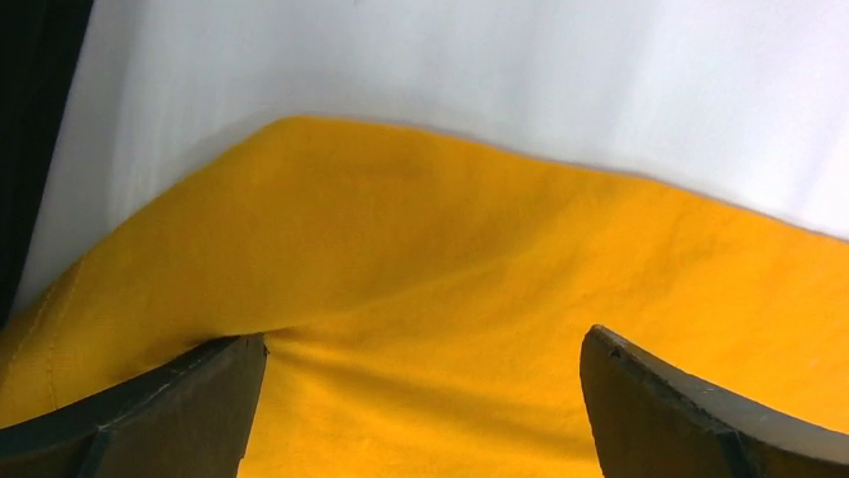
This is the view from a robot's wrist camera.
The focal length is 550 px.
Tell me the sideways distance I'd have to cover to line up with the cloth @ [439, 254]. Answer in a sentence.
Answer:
The sideways correction needed to align the end effector with the cloth @ [439, 254] is 7 mm to the right.
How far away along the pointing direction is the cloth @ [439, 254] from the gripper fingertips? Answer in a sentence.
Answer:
The remaining forward travel before the fingers are even with the cloth @ [439, 254] is 25 mm.
